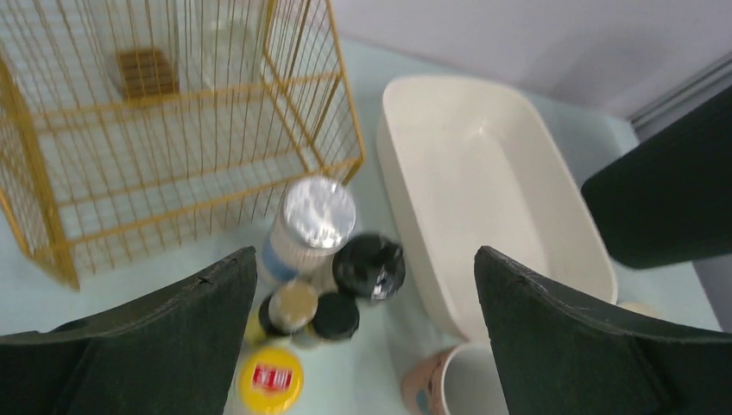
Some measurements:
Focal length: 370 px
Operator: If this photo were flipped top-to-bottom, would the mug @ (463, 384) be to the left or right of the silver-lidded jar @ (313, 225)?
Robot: right
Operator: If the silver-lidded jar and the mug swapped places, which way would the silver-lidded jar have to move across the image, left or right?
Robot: right
